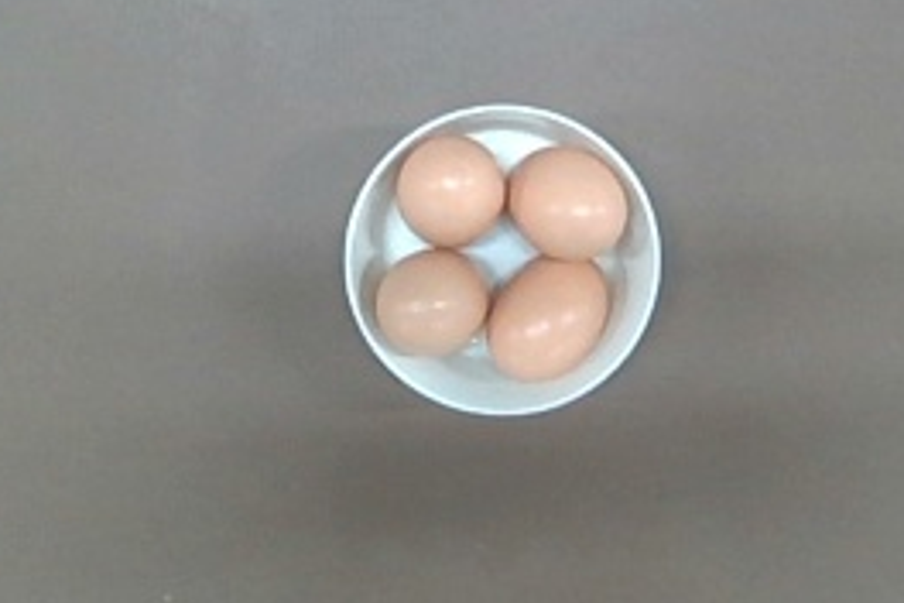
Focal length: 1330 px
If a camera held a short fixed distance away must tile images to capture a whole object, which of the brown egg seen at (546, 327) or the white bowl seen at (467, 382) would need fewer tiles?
The brown egg
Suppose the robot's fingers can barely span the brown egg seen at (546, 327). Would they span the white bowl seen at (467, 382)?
No
